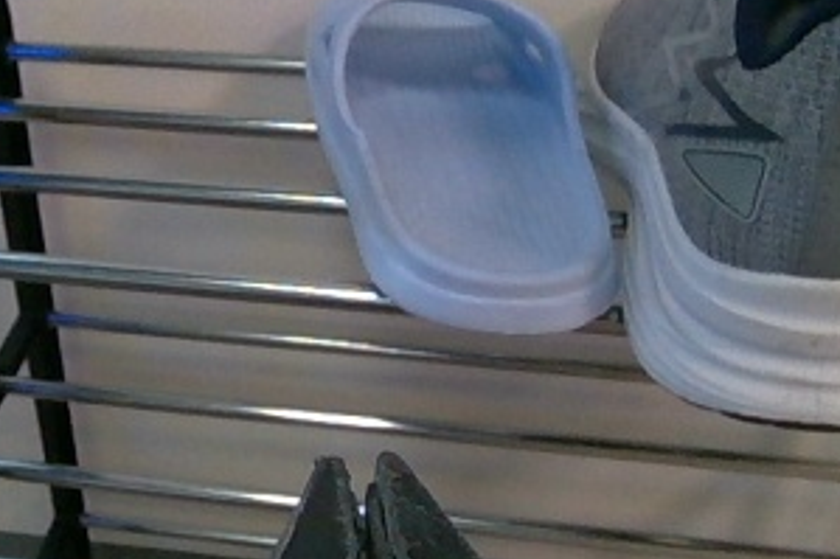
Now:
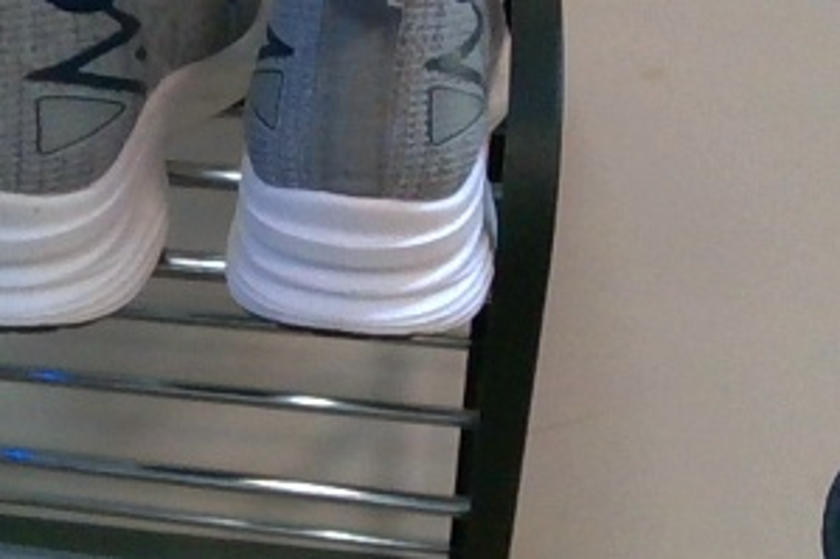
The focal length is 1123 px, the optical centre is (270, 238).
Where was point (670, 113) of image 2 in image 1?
hidden
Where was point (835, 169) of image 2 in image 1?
out of view
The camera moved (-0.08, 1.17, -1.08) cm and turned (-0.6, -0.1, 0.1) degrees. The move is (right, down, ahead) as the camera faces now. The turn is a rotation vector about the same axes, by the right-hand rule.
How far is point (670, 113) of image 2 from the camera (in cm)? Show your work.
Match in image 1: hidden, so can't triangulate
Estimated depth: about 54.9 cm
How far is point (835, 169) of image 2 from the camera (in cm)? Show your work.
Match in image 1: out of view, so can't triangulate
Estimated depth: about 55.6 cm
